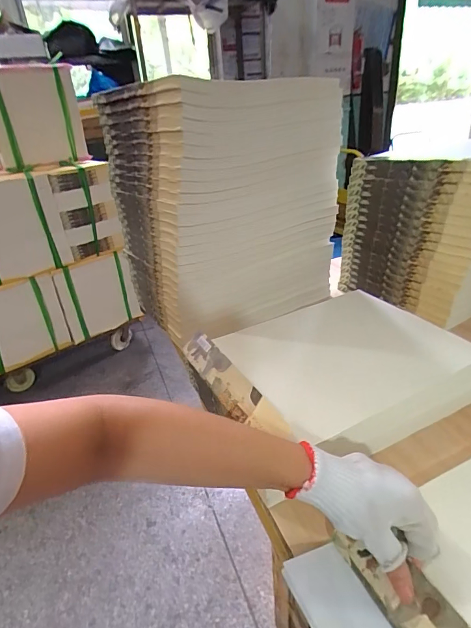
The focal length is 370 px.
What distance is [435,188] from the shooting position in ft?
2.057

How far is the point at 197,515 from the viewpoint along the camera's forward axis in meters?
1.278

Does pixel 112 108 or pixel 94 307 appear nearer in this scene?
pixel 112 108

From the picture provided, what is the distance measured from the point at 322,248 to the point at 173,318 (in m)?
0.356

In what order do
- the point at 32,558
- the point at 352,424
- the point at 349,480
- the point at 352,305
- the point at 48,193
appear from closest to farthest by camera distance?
the point at 349,480 → the point at 352,424 → the point at 352,305 → the point at 32,558 → the point at 48,193

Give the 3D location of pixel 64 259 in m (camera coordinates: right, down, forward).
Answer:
(-0.769, -0.247, 1.671)

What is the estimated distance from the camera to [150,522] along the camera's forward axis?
1.267m

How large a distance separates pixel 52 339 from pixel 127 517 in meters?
0.932

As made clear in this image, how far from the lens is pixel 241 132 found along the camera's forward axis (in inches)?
22.63

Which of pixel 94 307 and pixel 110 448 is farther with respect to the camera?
pixel 94 307

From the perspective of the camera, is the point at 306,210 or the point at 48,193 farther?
the point at 48,193

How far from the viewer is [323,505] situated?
31.4 cm

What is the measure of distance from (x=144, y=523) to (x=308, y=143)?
4.133 feet

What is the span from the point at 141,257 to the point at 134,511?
0.998 metres

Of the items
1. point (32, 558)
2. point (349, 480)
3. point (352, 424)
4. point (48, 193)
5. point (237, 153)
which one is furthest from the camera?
point (48, 193)

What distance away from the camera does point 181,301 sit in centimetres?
64.5

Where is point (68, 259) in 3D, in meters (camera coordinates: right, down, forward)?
(-0.755, -0.249, 1.685)

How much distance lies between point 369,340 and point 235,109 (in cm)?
40.2

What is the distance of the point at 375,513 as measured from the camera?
306mm

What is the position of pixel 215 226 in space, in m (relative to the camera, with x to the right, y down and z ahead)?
(-0.033, -0.145, 0.618)

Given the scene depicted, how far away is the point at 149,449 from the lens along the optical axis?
0.329 meters

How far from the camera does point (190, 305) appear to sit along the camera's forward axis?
661 millimetres

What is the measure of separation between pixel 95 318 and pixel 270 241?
1.526m
